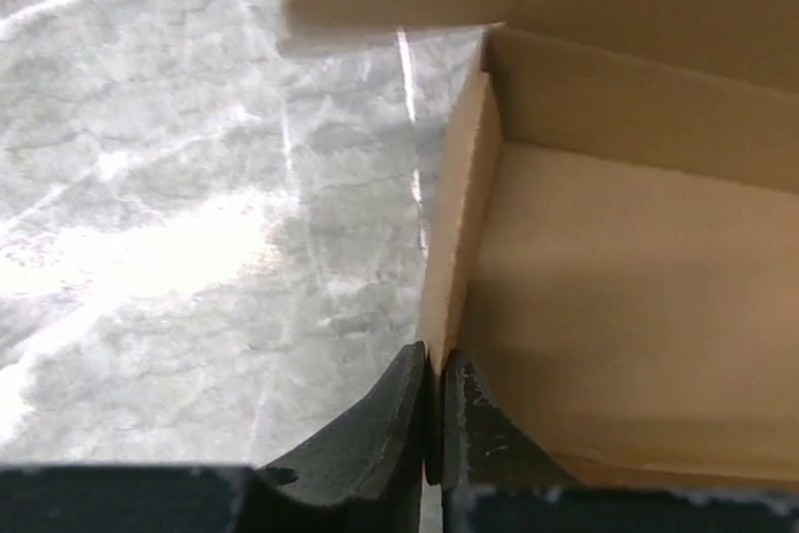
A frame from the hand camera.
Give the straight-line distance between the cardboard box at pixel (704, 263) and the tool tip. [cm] 10.0 cm
